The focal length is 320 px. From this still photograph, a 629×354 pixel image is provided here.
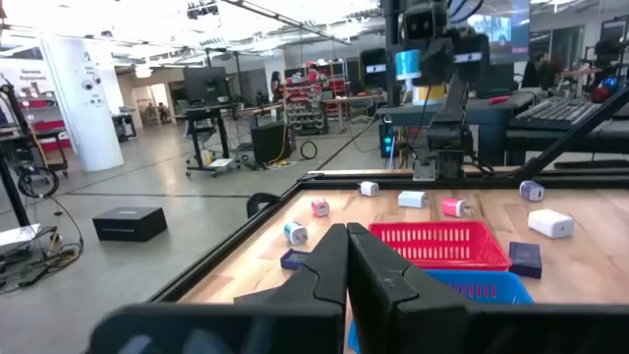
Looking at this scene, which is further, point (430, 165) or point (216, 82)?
point (216, 82)

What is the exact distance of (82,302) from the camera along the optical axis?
6.155 feet

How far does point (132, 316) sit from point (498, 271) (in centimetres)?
34.8

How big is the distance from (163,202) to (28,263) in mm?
1253

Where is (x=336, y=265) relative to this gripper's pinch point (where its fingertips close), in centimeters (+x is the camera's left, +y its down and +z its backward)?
(0.6, 0.1, 3.6)

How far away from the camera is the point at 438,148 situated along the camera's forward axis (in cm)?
71.7

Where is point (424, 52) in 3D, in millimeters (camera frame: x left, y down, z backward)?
(-161, -192, -477)

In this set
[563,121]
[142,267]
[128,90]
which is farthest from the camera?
[128,90]

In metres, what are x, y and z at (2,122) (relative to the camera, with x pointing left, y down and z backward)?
(2.696, -0.492, -2.699)

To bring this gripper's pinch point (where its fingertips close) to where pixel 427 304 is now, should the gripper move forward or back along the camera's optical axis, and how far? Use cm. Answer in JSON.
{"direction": "back", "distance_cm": 5.3}

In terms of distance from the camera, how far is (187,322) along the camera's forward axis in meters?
0.035

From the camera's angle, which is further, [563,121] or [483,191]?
[563,121]

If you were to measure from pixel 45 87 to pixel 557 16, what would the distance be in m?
7.155

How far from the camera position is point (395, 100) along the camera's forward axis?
1217 mm

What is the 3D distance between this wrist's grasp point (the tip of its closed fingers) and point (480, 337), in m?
0.074

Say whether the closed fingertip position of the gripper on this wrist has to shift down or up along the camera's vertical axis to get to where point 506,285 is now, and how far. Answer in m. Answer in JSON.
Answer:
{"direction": "down", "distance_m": 0.083}

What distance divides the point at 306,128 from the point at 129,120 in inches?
118.71

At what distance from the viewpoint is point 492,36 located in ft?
3.730

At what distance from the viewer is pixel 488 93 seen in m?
1.142

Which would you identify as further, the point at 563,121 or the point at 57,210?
the point at 57,210

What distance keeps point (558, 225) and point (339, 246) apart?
0.522 metres

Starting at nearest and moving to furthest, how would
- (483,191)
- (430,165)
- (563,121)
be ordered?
(483,191)
(430,165)
(563,121)

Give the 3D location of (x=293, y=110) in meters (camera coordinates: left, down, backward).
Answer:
(0.385, -1.112, -5.112)

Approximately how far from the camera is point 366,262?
7.8 centimetres

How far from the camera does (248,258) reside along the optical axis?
0.519 m

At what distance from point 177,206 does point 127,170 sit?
7.741 feet

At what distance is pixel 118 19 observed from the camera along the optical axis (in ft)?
14.903
